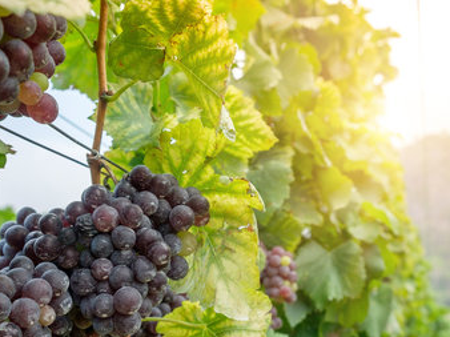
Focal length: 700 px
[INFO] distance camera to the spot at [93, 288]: 14.9 inches
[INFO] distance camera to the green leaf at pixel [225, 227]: 17.1 inches
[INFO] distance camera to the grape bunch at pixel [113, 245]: 15.0 inches
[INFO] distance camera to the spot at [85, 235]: 15.1 inches
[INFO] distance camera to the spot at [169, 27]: 15.7 inches
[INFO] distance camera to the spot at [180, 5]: 15.3 inches
